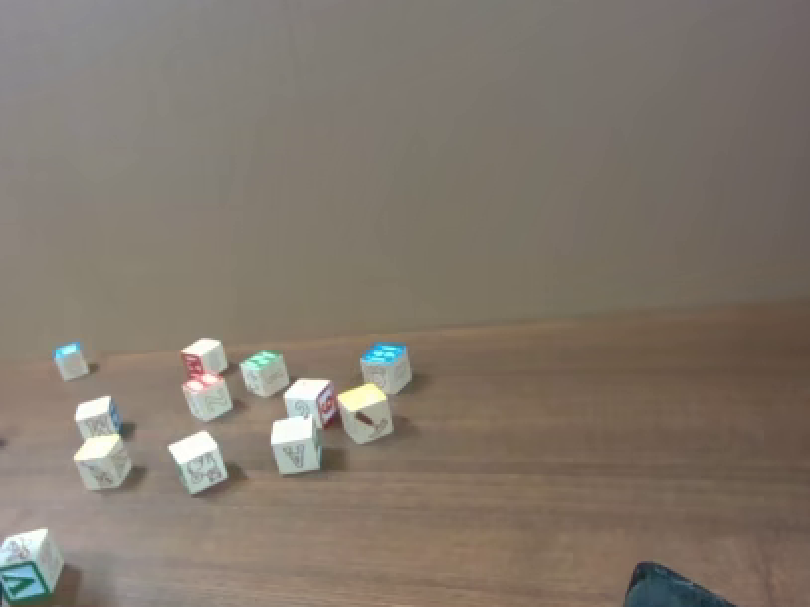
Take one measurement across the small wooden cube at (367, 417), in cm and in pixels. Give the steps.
Actual size: about 3.8 cm
Opposite edges: (358, 389), (374, 438)
Size in the image = sqrt((374 - 358)^2 + (438 - 389)^2) = 52 px
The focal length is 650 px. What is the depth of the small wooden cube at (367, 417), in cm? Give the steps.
Depth = focal length * actual size / size in the image = 650 * 3.8 / 52 = 47.5 cm
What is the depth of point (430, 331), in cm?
62.3
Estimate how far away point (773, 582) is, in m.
0.291
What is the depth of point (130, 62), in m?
0.597
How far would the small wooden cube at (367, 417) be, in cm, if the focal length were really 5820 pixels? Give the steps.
Depth = focal length * actual size / size in the image = 5820 * 3.8 / 52 = 425.3 cm
